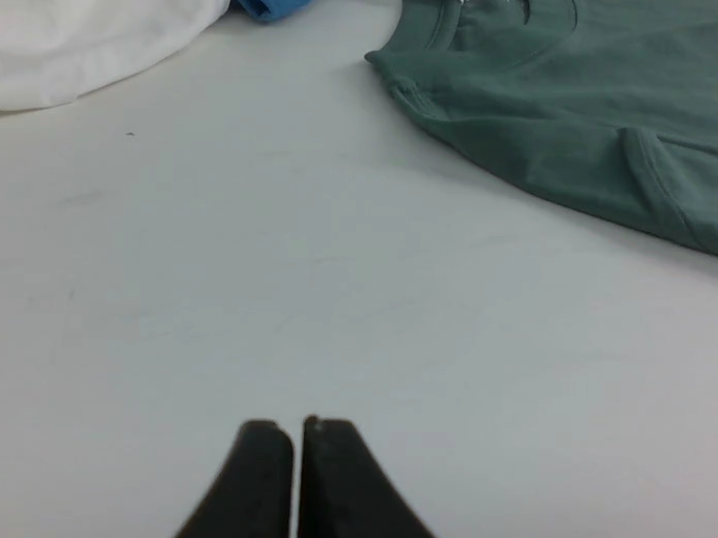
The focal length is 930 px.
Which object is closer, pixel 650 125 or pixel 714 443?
pixel 714 443

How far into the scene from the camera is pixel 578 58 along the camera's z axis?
0.448m

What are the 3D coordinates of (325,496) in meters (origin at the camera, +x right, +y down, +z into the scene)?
(-0.003, 0.023, 0.094)

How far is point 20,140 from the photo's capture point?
40.2 cm

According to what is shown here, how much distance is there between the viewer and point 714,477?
0.280 metres

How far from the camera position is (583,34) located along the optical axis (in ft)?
1.534

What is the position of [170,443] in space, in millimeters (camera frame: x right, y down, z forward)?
(-57, 53, 282)

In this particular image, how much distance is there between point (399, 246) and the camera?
354mm

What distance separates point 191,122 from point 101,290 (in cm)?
11.3

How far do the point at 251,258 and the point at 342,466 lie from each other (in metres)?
0.249

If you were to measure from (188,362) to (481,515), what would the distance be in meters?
0.105

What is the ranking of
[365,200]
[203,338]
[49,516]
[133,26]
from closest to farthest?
[49,516] < [203,338] < [365,200] < [133,26]

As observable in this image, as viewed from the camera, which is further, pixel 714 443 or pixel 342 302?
pixel 342 302

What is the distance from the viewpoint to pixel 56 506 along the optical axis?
0.264 meters

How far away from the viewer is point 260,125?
414mm

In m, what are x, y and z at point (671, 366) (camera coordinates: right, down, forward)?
(0.100, 0.031, 0.312)

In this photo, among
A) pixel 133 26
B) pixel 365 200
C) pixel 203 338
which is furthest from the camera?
pixel 133 26

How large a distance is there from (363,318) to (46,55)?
20.6 cm

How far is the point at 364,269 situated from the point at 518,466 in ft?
0.318

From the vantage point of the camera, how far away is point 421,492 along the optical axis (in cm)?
27.2

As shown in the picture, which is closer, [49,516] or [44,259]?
[49,516]

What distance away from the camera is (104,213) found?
0.364 m

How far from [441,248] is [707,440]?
11.2 cm
